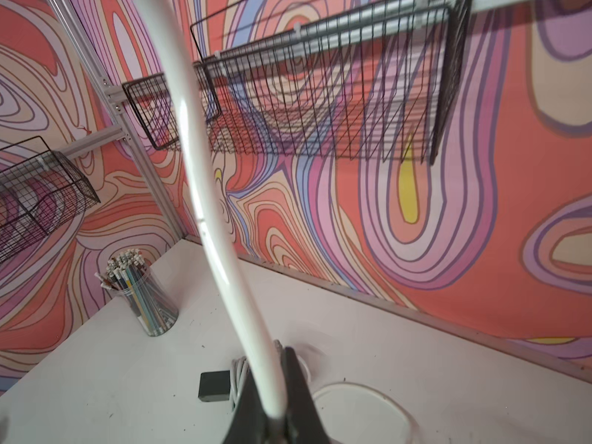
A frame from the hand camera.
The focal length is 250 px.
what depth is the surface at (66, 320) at 0.629m or so.
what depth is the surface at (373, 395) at 0.402m or so.
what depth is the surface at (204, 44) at 0.446m or so.
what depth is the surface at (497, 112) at 0.307m or so.
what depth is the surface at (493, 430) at 0.355m or so.
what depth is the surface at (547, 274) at 0.373m or so.
